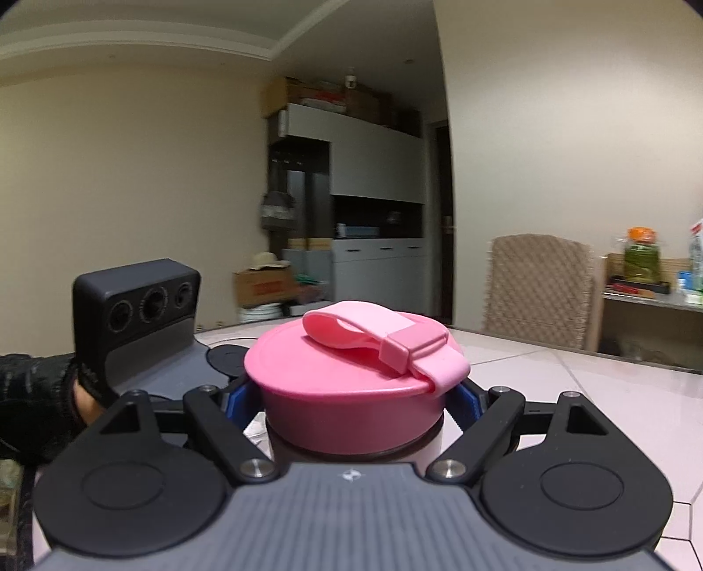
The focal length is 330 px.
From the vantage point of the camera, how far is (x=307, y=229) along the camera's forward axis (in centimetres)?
267.9

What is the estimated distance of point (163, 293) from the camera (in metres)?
0.163

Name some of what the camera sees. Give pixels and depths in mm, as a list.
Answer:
- pink cap (352,392): 94 mm

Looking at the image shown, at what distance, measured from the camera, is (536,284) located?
1.043 metres

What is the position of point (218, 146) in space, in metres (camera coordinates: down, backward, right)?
(-1.124, -2.103, -0.998)

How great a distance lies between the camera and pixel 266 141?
7.687ft

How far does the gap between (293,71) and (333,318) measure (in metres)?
2.770

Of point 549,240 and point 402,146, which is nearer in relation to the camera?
point 549,240

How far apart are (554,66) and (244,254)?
7.513 feet

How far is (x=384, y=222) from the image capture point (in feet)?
10.215

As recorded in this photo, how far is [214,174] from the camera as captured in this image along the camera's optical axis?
6.968ft

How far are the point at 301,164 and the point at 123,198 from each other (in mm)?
1447

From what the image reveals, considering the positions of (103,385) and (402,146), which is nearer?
(103,385)

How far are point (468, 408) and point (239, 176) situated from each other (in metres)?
2.520

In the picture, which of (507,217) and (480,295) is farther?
(480,295)

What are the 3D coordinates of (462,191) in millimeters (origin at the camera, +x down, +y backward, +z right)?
(-487, -1391, 507)

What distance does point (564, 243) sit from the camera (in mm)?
966

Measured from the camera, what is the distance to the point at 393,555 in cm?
3.4
